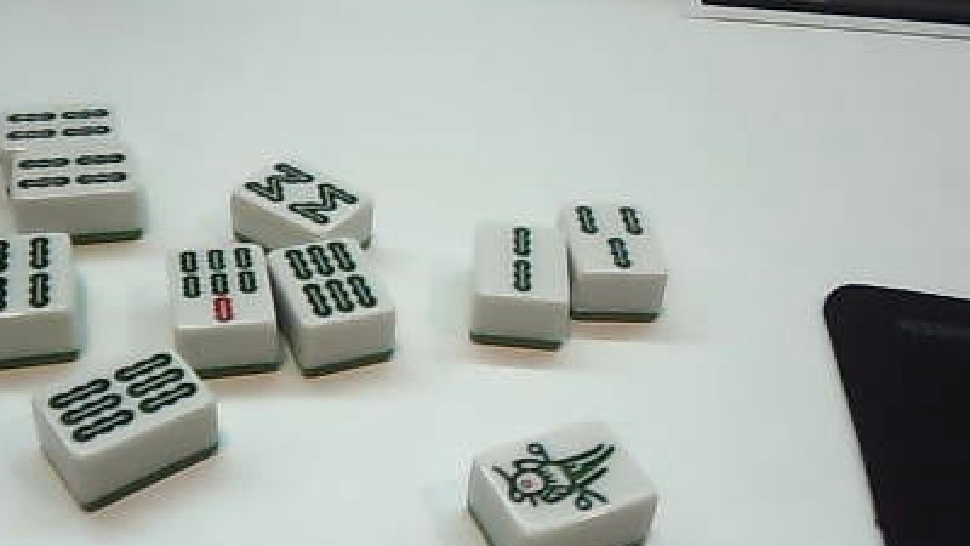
If this image were split down the middle into two tiles, which tile would hold the loose tiles near (x=127, y=425), right or left?
Answer:
Left
If you stood beside the camera facing the same way as the lens, which side is the loose tiles near (x=127, y=425) on, right or left?
Answer:
Left
